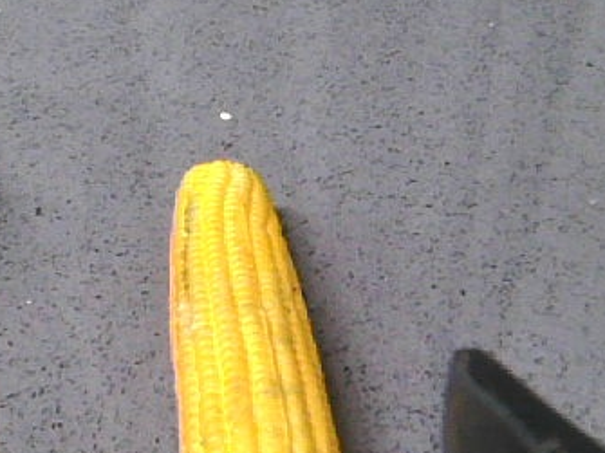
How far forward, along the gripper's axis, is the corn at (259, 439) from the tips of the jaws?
0.12 meters
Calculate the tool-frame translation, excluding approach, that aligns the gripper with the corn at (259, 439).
0.01 meters to the right; 0.10 meters down
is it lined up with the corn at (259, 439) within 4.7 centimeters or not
no
